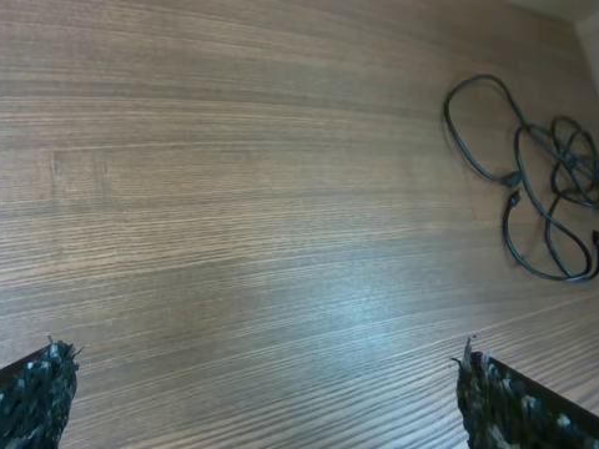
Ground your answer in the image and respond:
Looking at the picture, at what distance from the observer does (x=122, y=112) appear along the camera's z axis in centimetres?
33.3

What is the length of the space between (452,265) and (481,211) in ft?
0.333

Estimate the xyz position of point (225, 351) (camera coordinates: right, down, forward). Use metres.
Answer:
(-0.061, 0.104, 0.328)

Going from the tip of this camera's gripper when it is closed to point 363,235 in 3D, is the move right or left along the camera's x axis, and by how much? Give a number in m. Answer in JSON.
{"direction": "right", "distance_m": 0.074}

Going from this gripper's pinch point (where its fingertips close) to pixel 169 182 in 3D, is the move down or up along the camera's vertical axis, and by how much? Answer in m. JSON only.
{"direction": "up", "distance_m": 0.070}

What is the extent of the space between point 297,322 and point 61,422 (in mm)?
290

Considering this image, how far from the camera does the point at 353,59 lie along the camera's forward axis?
494 millimetres

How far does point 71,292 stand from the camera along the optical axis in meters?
0.281

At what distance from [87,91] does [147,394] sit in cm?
24.6

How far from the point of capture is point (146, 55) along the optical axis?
1.172ft

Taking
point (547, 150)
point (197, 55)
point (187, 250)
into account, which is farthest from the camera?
point (547, 150)

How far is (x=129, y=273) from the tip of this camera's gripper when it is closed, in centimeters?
24.4

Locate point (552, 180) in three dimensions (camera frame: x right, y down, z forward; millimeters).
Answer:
(393, -69, 654)

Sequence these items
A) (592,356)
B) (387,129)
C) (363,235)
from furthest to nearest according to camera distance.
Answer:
(592,356) → (387,129) → (363,235)

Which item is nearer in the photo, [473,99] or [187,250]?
[187,250]

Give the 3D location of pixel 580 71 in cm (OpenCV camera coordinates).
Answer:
(53.8, -29.4, 80.7)

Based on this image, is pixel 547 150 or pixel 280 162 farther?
pixel 547 150

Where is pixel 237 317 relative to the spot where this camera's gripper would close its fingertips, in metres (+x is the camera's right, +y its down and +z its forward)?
(-0.045, 0.045, 0.245)

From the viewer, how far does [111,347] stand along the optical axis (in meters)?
0.286

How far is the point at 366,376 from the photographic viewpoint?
39.1cm

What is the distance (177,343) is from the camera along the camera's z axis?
311 millimetres

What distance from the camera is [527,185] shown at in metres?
0.612

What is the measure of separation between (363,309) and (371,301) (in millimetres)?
14

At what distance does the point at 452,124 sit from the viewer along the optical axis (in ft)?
1.816

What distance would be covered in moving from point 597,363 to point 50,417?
2.336 feet

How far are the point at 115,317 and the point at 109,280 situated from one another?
0.093ft

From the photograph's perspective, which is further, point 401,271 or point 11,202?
point 401,271
